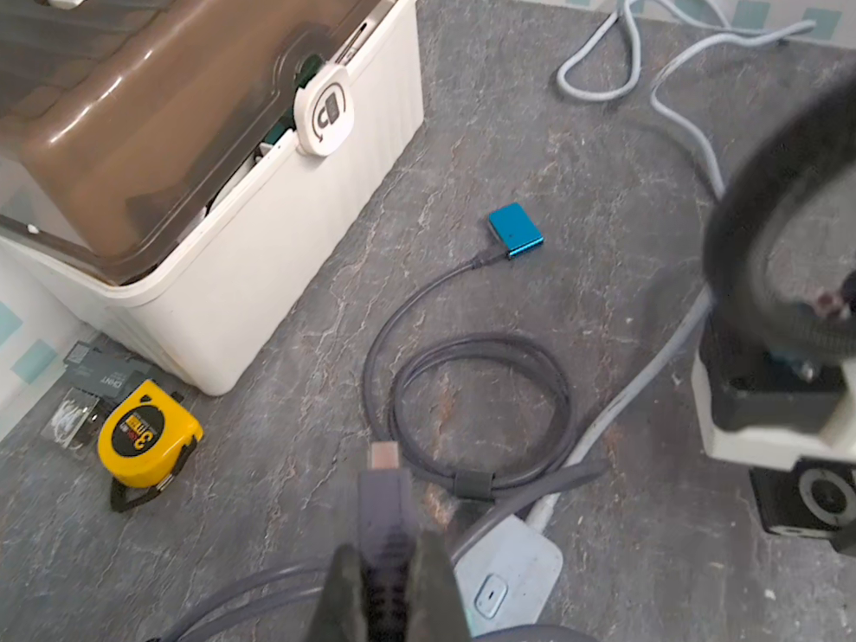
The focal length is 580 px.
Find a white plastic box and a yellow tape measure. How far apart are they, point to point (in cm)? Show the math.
White plastic box: at (198, 317), depth: about 34.8 cm
Yellow tape measure: at (146, 435), depth: about 37.4 cm
Gap in the image plane: about 8.5 cm
Depth gap = 37.4 - 34.8 = 2.6 cm
Straight-line distance = sqrt(gap in the image plane^2 + depth gap^2) = sqrt(8.5^2 + 2.6^2) = 8.9 cm
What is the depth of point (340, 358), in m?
0.42
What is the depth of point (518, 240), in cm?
44.1
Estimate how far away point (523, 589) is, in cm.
28.7
